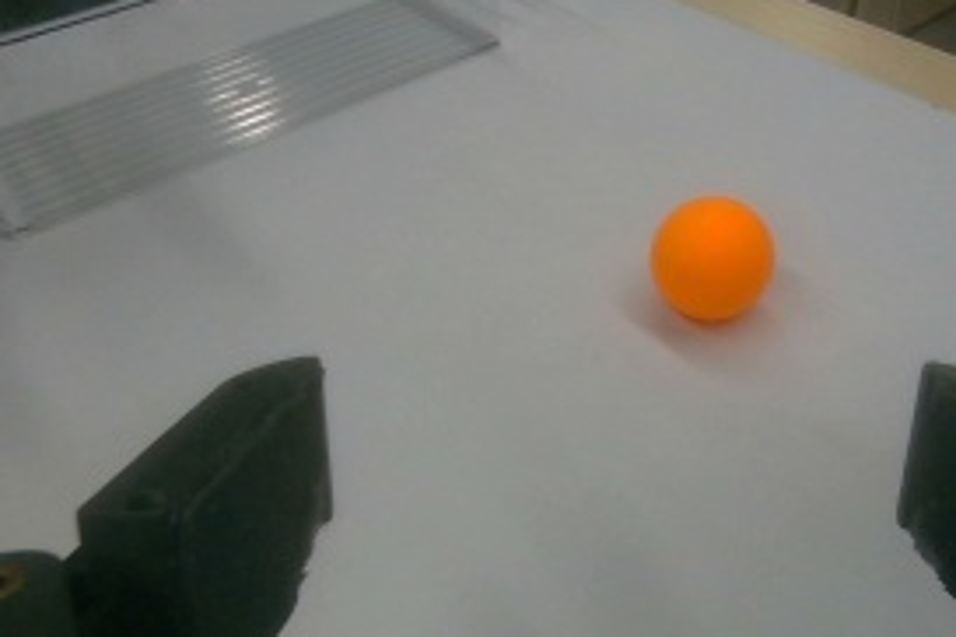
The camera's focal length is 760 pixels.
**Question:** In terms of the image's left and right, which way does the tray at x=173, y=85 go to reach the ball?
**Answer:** Right

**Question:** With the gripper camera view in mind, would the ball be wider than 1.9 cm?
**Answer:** Yes

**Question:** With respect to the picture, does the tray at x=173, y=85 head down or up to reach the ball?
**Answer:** Down

